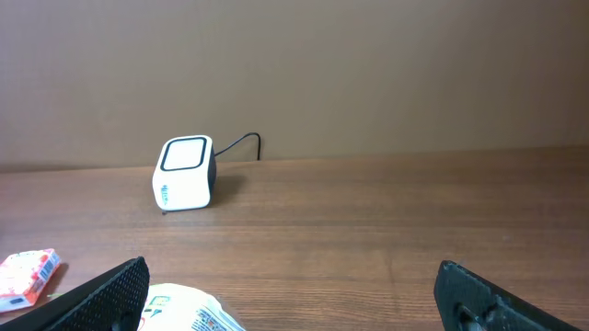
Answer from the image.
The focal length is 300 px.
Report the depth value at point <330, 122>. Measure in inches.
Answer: approx. 23.5 inches
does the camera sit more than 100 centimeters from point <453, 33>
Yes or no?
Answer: no
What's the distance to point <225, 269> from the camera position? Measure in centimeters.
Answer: approx. 36.0 centimeters
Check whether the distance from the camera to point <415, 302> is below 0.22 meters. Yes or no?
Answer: no
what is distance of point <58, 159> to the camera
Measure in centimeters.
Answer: approx. 68.6 centimeters
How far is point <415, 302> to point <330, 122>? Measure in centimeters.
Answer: approx. 37.6 centimeters
